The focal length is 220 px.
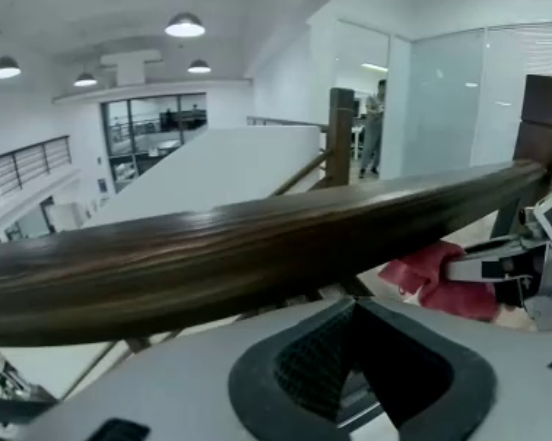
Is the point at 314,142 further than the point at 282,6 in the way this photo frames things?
No

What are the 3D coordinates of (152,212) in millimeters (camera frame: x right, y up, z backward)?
(-928, 42, -1692)

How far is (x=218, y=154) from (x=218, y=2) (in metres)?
4.01

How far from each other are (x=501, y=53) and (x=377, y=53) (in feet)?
5.69

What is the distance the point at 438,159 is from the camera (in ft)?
8.11

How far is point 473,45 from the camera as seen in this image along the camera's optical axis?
4.672 ft

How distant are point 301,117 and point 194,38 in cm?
444.0

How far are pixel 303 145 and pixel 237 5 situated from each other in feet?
13.02

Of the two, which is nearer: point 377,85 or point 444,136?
point 444,136

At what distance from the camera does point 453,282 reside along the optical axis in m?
0.21

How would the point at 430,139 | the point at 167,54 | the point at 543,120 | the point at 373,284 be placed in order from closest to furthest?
the point at 543,120 → the point at 373,284 → the point at 430,139 → the point at 167,54

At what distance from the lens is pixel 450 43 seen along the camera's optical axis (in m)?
1.71

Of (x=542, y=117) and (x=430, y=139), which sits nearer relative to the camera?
(x=542, y=117)

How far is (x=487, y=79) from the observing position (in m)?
1.44

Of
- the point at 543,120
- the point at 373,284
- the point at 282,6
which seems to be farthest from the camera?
the point at 282,6

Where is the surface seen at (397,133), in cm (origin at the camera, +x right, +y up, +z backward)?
(188.4, 139.8, -296.6)

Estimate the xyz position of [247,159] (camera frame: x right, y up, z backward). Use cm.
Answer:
(-22.3, 44.3, -166.5)

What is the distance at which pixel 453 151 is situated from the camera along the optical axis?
2.19 metres

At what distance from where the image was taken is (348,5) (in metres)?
1.94

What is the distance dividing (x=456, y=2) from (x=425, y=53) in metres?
0.88

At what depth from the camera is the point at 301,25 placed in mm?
2116

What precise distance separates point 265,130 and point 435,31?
9.588 feet

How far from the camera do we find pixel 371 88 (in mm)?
2723
